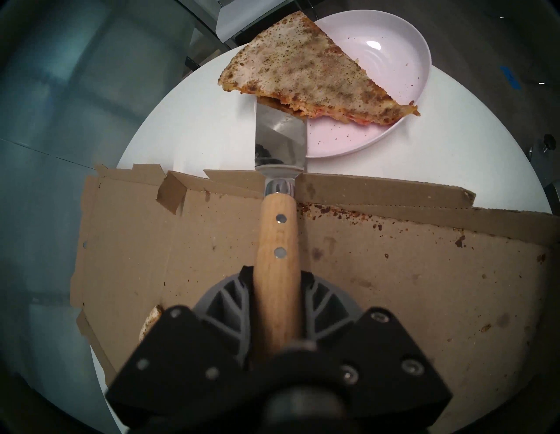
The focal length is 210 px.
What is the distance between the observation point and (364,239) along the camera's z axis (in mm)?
160

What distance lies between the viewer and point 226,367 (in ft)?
0.182

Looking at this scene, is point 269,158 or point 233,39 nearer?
point 269,158

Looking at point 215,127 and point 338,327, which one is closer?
point 338,327

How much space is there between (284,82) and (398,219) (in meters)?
0.176

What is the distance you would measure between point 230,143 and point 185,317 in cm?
26.0

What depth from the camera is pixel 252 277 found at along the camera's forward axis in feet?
0.382

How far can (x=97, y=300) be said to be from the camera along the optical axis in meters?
0.436

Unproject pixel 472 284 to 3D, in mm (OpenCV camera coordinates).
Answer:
(125, 44, 117)

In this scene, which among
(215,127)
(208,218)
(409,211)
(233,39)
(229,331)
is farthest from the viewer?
(233,39)

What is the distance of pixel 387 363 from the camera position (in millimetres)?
54

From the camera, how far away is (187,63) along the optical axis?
4.199ft

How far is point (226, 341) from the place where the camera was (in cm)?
7.2

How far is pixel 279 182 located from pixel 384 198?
0.247 ft

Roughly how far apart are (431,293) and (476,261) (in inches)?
1.41

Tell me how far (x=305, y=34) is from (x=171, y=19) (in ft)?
4.961

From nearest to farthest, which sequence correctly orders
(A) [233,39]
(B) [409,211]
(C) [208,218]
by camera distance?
(B) [409,211]
(C) [208,218]
(A) [233,39]

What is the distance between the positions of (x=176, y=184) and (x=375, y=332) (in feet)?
0.969

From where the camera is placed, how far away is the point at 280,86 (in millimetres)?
215

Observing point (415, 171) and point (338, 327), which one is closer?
point (338, 327)

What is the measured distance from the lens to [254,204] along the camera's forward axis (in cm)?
22.5

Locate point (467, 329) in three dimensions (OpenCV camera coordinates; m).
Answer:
(0.122, 0.074, 0.112)

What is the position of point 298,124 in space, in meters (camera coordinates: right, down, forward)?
(0.020, -0.091, 0.207)
